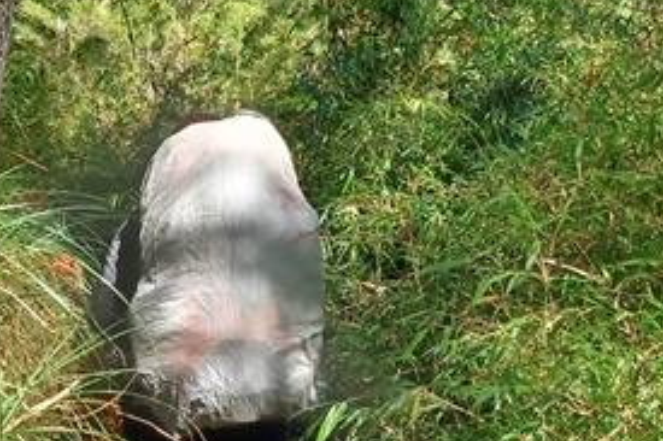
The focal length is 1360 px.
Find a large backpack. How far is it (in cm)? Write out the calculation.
Position in the image: (225, 280)
Endpoints: (225, 425), (227, 119)
Apparent size = √((227 − 225)² + (425 − 119)²) = 306 px
Actual size ≈ 68.6 cm
Depth = focal length × actual size / apparent size = 1360 × 68.6 / 306 = 304.9 cm
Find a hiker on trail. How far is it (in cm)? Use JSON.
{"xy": [213, 401], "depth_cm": 304.8}
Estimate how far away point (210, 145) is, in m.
3.14
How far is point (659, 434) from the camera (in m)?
2.59
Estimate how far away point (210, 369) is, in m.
3.04
